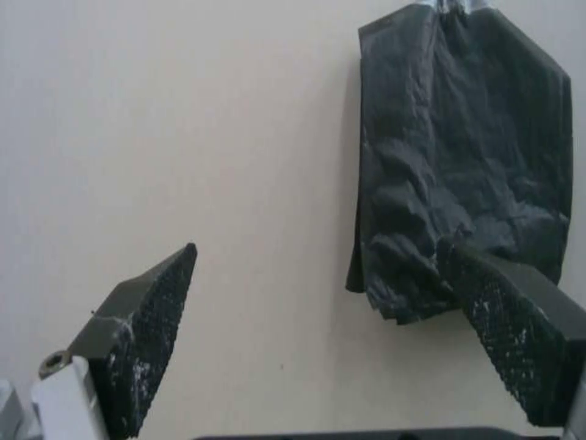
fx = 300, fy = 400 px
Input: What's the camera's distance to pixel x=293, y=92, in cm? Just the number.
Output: 45.7
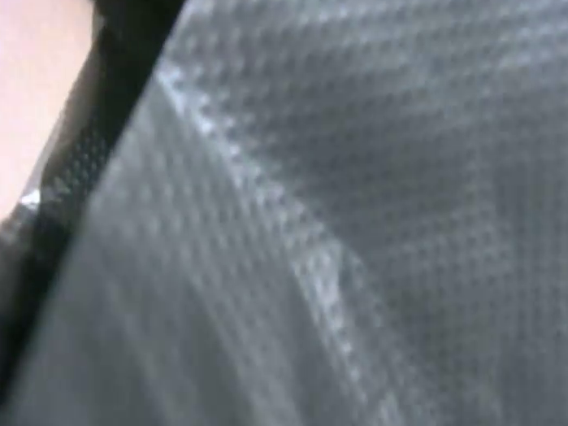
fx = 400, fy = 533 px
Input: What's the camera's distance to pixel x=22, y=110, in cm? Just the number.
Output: 30.7
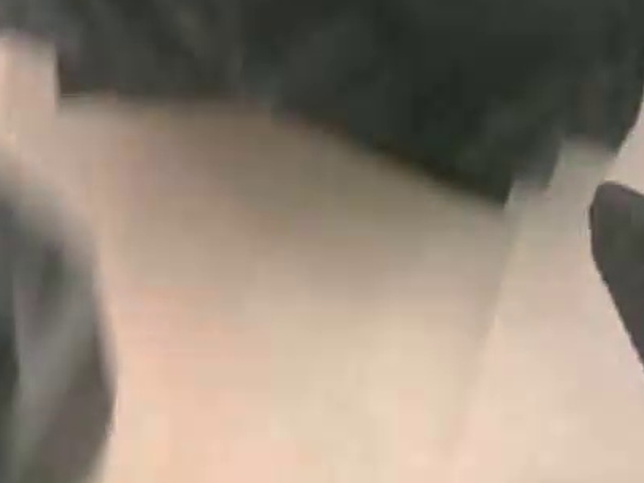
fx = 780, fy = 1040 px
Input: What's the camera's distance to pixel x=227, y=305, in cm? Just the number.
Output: 47.0
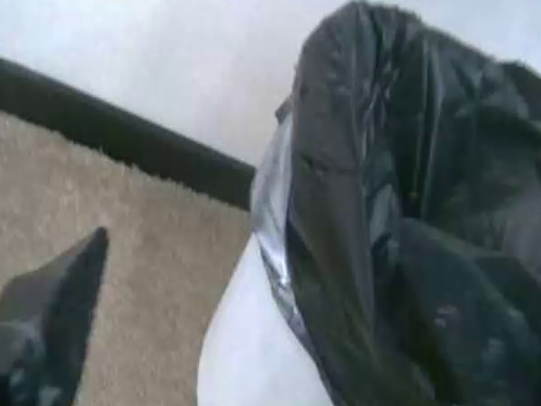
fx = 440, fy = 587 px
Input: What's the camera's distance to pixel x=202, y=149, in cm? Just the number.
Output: 49.0
